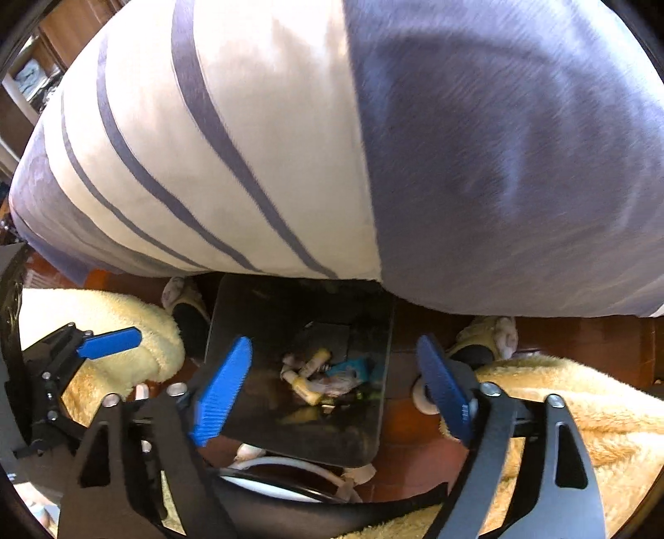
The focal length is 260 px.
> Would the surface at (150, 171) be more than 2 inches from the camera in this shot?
yes
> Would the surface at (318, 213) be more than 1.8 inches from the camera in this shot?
yes
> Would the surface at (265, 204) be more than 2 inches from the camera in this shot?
yes
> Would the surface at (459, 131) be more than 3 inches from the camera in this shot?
no
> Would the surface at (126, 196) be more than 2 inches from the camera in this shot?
yes
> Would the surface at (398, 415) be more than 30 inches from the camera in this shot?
no
